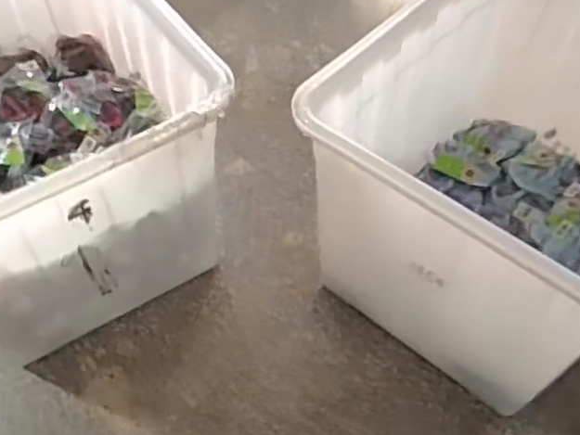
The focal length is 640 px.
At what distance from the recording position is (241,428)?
59.85 inches

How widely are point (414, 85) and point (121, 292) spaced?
876 millimetres

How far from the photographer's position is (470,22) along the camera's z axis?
1.613 m

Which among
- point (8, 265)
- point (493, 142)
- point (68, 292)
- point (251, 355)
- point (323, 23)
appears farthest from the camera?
point (323, 23)

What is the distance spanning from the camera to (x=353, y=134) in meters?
1.465

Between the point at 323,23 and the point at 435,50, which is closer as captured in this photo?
the point at 435,50

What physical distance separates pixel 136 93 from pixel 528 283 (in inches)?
41.88

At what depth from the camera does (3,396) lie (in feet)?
5.159

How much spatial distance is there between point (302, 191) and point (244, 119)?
0.367 metres

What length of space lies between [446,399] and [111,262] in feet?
2.925

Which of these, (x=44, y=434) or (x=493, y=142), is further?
(x=493, y=142)

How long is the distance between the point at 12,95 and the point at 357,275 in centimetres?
99.8

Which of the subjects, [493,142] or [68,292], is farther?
[493,142]

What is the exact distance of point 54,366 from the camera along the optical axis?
1.613 metres

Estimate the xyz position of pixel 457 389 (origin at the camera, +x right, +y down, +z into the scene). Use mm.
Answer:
(417, 430, 1597)

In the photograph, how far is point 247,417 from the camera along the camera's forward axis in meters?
1.534

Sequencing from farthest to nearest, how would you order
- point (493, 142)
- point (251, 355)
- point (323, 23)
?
point (323, 23)
point (493, 142)
point (251, 355)

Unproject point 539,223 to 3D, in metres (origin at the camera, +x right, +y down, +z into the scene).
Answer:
(0.672, 0.017, 1.752)

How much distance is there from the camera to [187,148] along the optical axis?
4.300 feet

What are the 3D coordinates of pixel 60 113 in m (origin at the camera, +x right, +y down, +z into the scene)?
(-0.558, -0.250, 1.549)

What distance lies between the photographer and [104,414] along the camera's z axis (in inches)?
59.41

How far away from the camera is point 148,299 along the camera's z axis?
5.575 ft

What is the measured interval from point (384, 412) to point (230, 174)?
84.2cm
